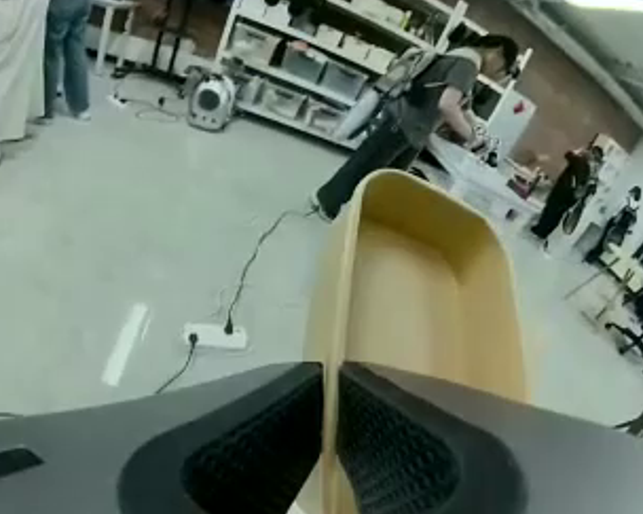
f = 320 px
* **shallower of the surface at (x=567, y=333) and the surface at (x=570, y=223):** surface at (x=567, y=333)
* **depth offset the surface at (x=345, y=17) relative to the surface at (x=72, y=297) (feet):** 5.4
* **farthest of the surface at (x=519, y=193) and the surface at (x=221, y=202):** surface at (x=221, y=202)
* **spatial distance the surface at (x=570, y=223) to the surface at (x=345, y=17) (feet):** 13.7
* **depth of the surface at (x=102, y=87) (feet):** 8.6
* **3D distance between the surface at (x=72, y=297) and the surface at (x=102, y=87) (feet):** 8.8
